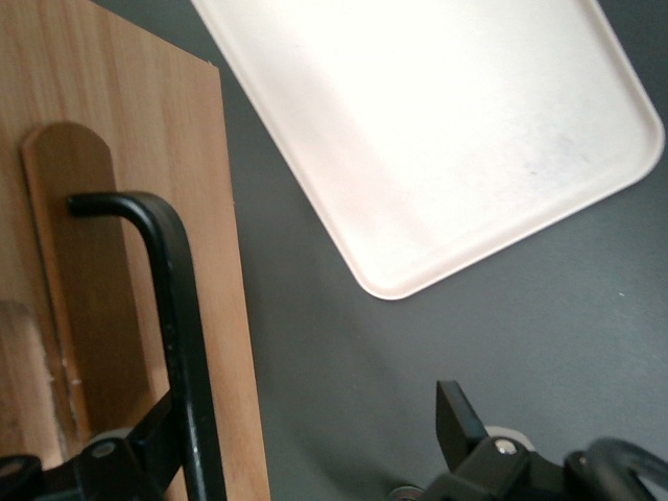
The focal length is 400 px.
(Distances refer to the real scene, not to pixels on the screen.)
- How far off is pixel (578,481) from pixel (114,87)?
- Close to 18.8cm.
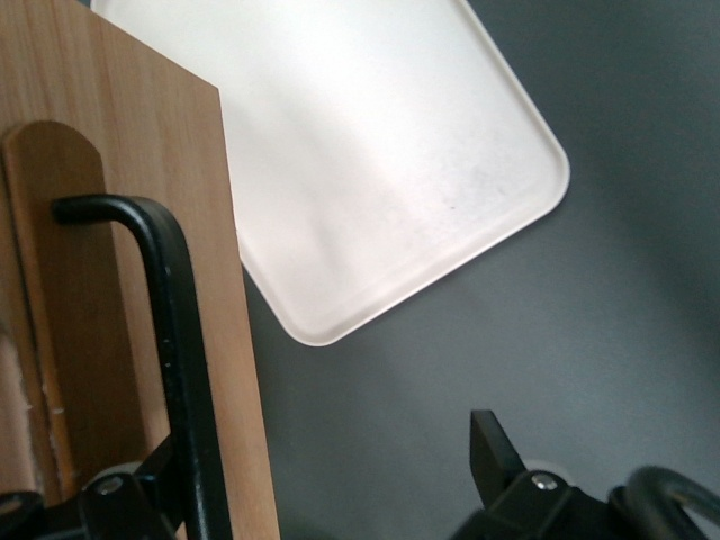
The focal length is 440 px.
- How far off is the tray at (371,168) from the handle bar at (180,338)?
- Close to 27.6cm.
